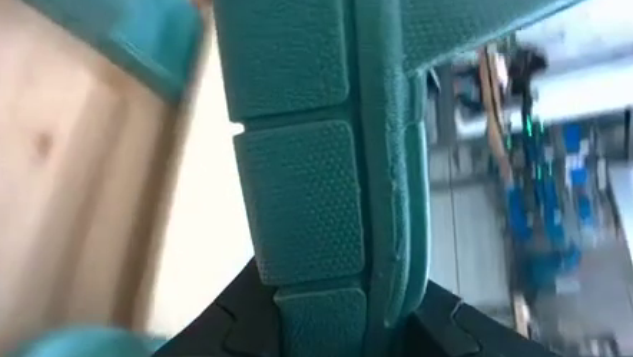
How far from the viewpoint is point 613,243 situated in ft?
12.638

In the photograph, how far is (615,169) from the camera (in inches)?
154.91

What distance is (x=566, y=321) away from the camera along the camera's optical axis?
12.722 feet

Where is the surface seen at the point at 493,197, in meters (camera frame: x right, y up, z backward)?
(1.528, -0.160, -4.151)

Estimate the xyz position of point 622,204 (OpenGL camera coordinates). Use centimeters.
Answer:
(247.7, -20.9, -392.0)

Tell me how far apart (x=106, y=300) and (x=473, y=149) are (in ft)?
11.298

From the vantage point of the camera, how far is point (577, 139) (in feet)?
12.922

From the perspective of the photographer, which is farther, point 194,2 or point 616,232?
point 616,232

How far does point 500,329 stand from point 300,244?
0.032 metres

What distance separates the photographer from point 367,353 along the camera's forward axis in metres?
0.077

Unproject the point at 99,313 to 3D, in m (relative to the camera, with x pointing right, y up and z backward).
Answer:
(-0.139, -0.086, -0.289)

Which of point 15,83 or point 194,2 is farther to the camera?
point 194,2

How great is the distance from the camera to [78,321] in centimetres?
27.5

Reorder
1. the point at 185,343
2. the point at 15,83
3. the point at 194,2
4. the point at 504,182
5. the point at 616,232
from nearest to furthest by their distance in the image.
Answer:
the point at 185,343, the point at 15,83, the point at 194,2, the point at 504,182, the point at 616,232

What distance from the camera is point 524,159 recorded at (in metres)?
3.618

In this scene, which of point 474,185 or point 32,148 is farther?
point 474,185

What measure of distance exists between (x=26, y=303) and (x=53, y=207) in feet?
0.190

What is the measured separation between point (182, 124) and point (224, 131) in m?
0.040

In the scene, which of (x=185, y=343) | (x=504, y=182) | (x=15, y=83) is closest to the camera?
(x=185, y=343)

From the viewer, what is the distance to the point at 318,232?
7.3 cm

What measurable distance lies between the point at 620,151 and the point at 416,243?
4531 mm

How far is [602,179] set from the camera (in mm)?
3886

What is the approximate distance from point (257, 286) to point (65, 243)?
24.6cm
